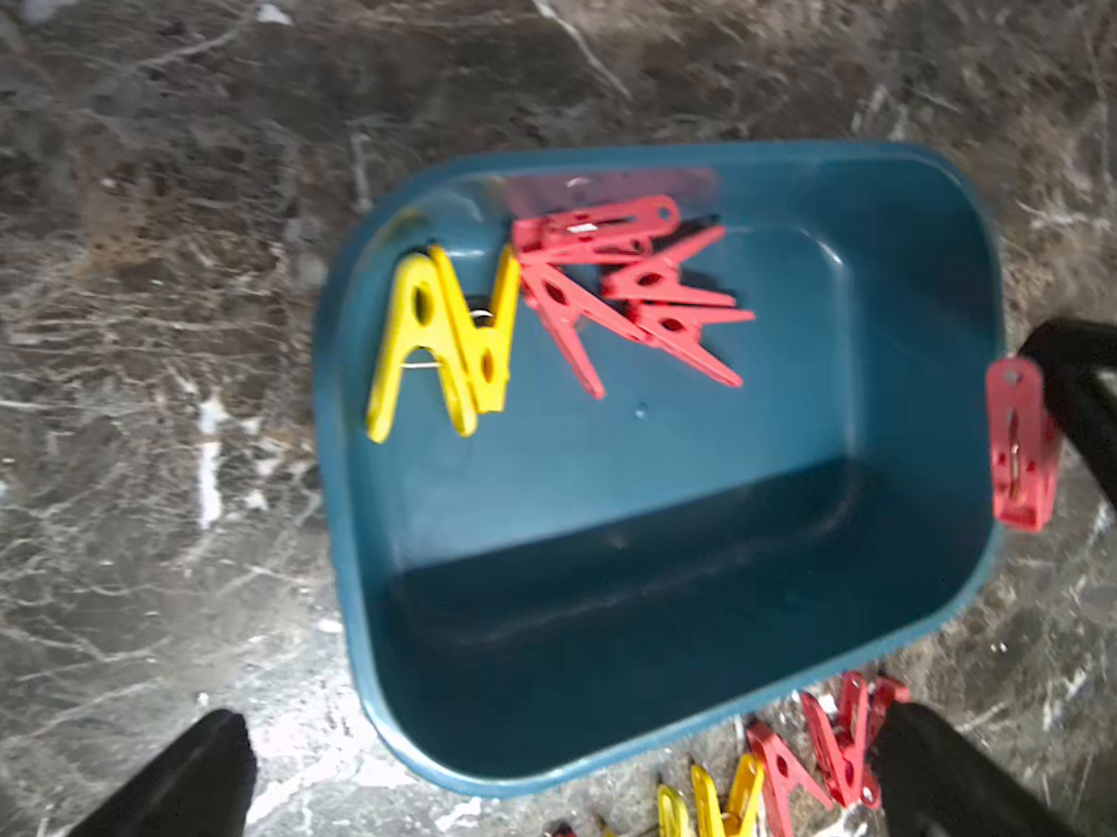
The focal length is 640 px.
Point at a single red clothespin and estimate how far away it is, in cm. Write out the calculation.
Position in the image: (1026, 448)
Edge pixels: (1019, 355), (1031, 532)
Span in the image = sqrt((1031 - 1019)**2 + (532 - 355)**2) = 177 px
Physical span ~ 5.5 cm
Depth = focal length * physical span / span in the image = 640 * 5.5 / 177 = 19.9 cm
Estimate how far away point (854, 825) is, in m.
0.317
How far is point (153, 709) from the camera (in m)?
0.202
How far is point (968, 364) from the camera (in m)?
0.243
